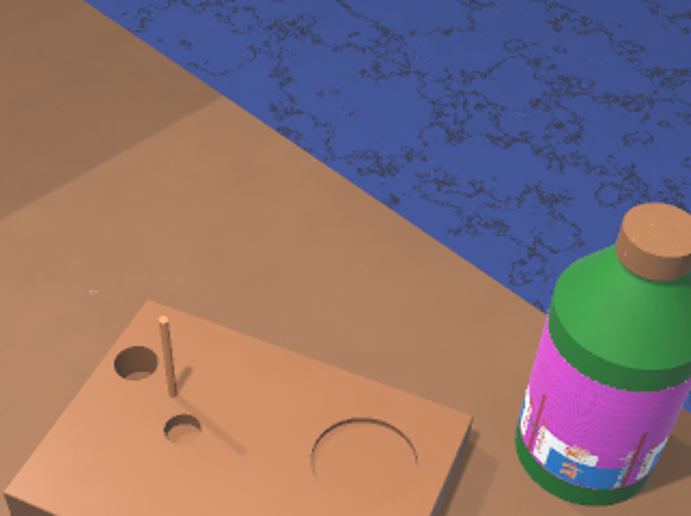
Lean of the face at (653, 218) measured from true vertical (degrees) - 90 deg
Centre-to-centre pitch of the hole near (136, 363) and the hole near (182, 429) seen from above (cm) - 4.7 cm
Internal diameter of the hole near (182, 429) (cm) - 1.8 cm
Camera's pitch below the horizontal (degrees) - 45 deg
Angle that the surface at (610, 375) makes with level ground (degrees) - 89 deg
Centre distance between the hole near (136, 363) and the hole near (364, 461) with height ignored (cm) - 12.4 cm
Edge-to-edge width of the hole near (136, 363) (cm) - 2.2 cm
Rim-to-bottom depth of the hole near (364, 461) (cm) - 0.4 cm
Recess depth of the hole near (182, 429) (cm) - 0.8 cm
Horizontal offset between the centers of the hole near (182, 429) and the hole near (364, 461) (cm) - 8.6 cm
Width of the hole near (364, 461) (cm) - 4.9 cm
